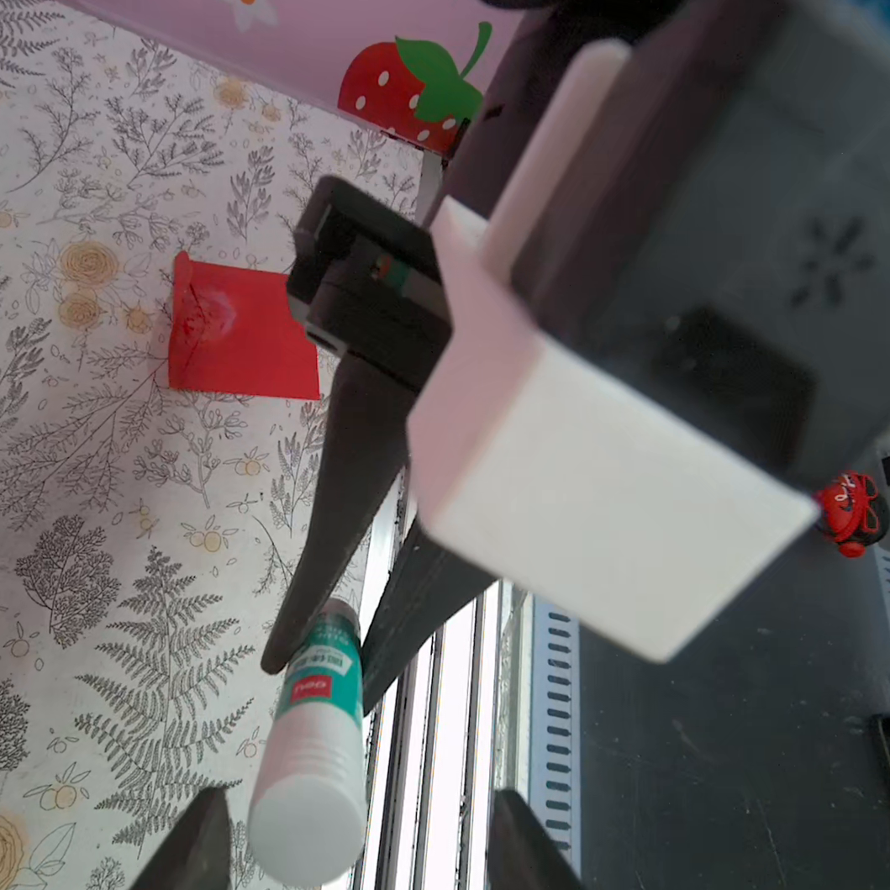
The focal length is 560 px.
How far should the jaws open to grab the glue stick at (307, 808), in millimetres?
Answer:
18 millimetres
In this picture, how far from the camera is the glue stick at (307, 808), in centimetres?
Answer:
9.6 centimetres
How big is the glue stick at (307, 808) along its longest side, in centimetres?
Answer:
5.2 centimetres
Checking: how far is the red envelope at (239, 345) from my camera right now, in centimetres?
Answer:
43.2 centimetres
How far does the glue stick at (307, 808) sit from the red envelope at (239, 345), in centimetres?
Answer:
38.0 centimetres
